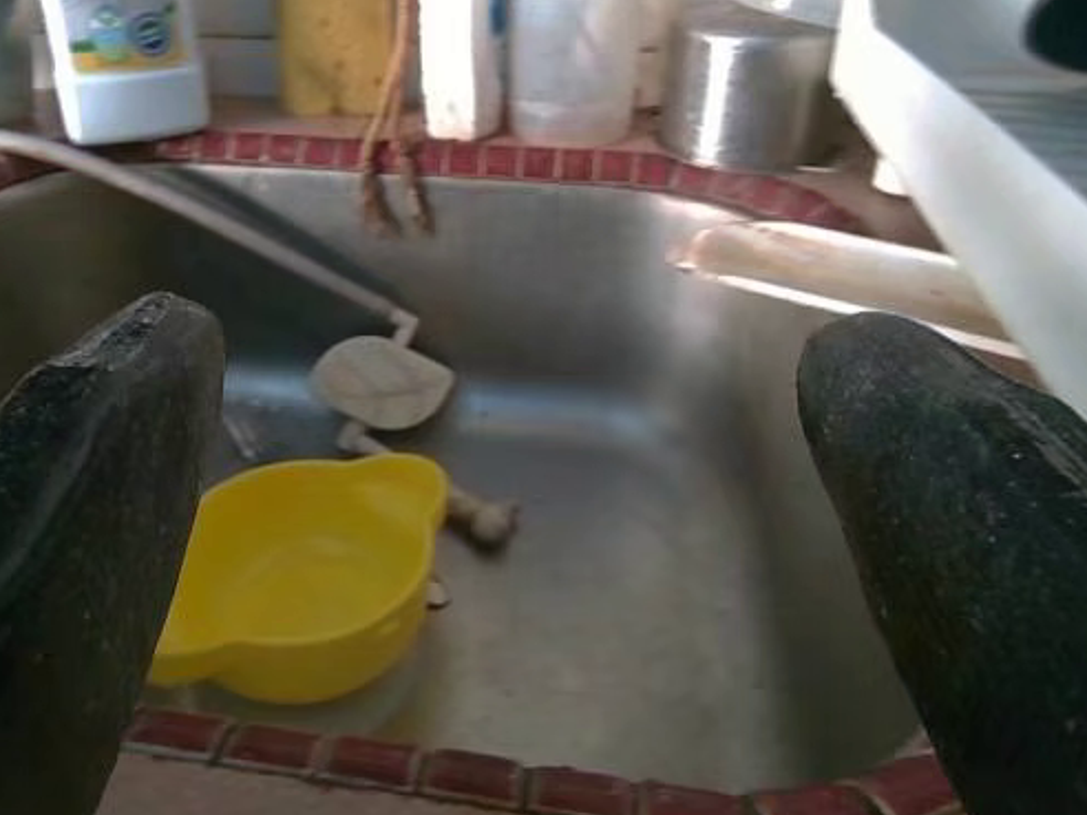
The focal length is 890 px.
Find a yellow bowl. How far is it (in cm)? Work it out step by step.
Position in the image: (299, 597)
Edge pixels: (279, 704), (317, 461)
Span in pixels = sqrt((317 - 279)**2 + (704 - 461)**2) = 246 px
Real span ~ 10.6 cm
Depth = focal length * real span / span in pixels = 890 * 10.6 / 246 = 38.3 cm
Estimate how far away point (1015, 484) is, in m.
0.065
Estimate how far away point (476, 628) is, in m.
0.398
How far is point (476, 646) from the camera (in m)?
0.389
